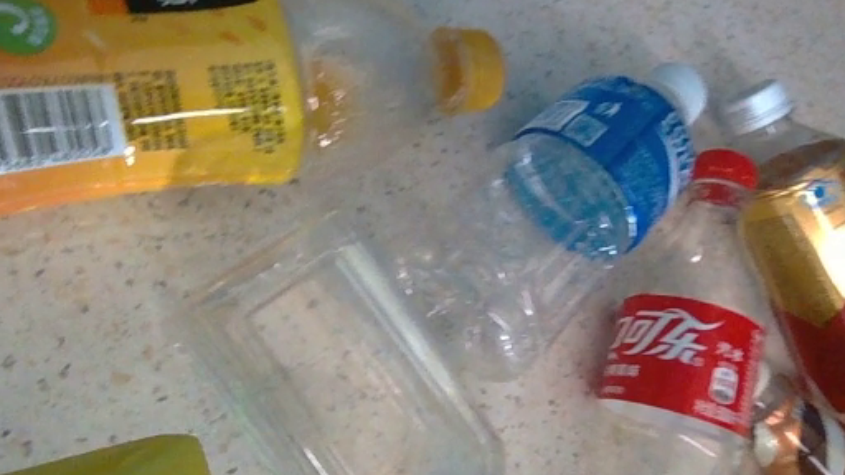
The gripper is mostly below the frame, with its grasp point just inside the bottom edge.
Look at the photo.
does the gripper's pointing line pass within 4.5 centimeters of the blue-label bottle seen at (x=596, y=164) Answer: Yes.
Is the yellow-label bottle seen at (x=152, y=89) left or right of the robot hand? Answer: Left.
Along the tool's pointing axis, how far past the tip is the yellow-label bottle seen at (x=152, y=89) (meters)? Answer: 0.085 meters.
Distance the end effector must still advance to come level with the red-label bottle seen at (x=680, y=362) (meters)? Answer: 0.132 meters.
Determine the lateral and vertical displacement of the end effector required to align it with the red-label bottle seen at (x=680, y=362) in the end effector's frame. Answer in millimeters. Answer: 60 millimeters to the right / 82 millimeters down.
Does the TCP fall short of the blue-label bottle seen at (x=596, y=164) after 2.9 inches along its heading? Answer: Yes.
